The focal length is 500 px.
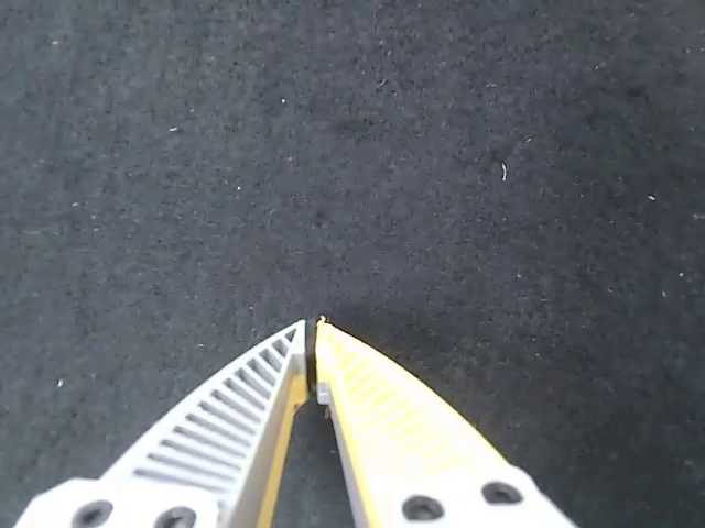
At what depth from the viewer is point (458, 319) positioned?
136 millimetres

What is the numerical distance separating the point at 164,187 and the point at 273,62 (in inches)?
1.84

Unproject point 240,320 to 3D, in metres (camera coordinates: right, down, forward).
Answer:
(-0.027, 0.017, 0.135)

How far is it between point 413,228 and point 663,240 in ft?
0.23

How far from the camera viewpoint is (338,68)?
0.466 feet

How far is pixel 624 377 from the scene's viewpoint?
13.5cm

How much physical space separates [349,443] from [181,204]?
0.08m

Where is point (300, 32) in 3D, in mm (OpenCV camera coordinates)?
(-11, -64, 143)

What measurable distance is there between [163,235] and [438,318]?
78mm

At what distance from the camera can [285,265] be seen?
0.14m

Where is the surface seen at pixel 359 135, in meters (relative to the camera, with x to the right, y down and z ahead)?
(0.005, -0.034, 0.140)

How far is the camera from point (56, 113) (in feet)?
0.46

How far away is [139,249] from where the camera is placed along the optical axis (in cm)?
13.7

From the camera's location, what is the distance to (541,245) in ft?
0.45

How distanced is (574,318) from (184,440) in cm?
10.5

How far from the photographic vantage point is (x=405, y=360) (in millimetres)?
135

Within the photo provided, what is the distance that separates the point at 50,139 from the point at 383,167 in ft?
0.30

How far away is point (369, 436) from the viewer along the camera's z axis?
0.09 m
